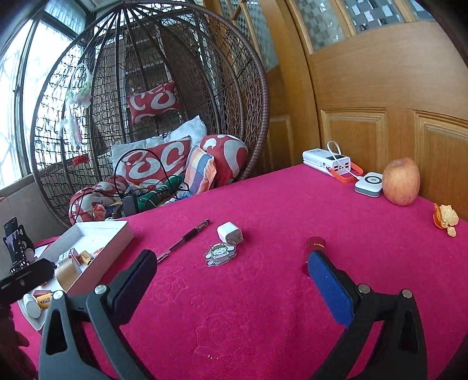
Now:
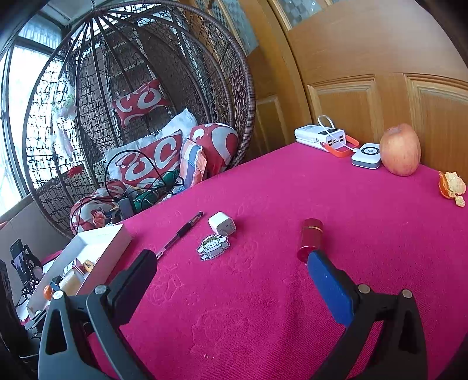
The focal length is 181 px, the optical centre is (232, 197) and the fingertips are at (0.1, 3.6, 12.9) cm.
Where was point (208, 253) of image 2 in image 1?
[215, 260]
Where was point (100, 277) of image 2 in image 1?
[99, 272]
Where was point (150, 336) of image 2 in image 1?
[150, 334]
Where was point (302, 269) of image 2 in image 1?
[304, 281]
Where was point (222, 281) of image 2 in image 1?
[228, 286]
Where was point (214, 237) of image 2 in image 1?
[222, 245]
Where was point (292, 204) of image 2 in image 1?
[297, 222]
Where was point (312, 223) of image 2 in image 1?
[317, 241]
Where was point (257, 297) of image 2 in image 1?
[261, 304]
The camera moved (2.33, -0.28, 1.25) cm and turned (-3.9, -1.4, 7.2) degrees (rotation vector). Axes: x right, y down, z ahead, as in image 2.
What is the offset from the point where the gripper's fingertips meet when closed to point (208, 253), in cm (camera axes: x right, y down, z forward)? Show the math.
Same point in image 1: (215, 260)
Lens distortion: small
With the camera's turn undone = (215, 260) rotated by (3.9, 1.4, -7.2) degrees = (227, 248)
Disparity in x = 227 − 208 = 19 px
Pixels from centre = 227 − 232 = -5 px
Depth = (focal length × move right − pixels from centre × move ahead) / disparity = (181 × 2.33 − (-5) × 1.25) / 19 = (421.73 − (-6.25)) / 19 = 427.98 / 19 = 22.5 cm
Right of the camera ≈ -3.0 cm
Down from the camera ≈ 7.3 cm
Offset = (right, down, depth) − fingertips = (-3.0, 7.3, 22.5) − (0.1, 3.6, 12.9) = (-3.1, 3.7, 9.6) cm
Is that point where the fingertips would close? no
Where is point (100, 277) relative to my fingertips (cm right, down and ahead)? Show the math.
Same point in image 1: (99, 272)
Lens distortion: too large to triangulate
Depth ≈ 22.4 cm
Right of the camera ≈ -22.5 cm
Down from the camera ≈ 13.7 cm
Offset = (right, down, depth) − fingertips = (-22.5, 13.7, 22.4) − (0.1, 3.6, 12.9) = (-22.6, 10.1, 9.5) cm
Is that point where the fingertips would close? no
